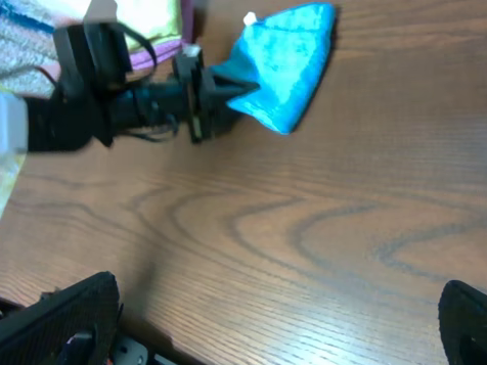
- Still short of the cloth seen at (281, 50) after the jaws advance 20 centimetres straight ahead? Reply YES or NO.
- YES
